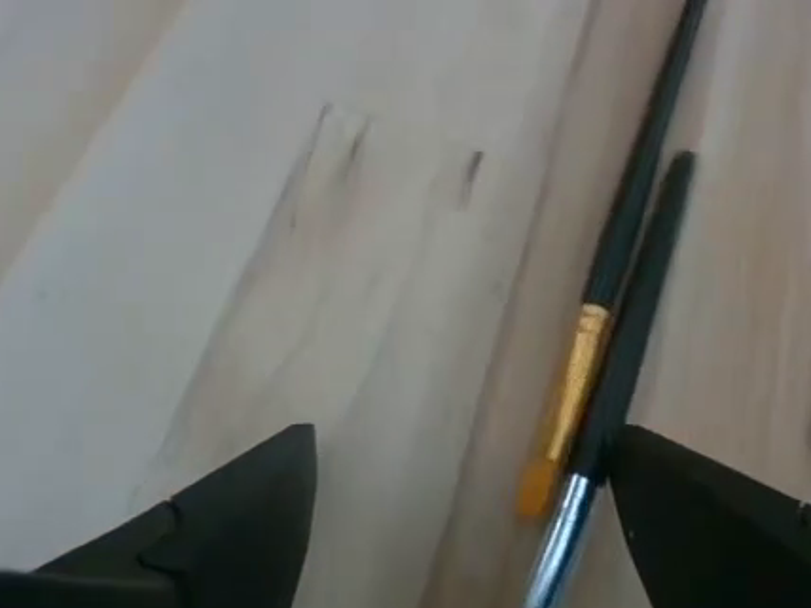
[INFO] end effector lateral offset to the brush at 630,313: right: 3 cm
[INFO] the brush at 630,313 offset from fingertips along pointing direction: 3 cm
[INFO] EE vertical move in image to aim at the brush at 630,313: up
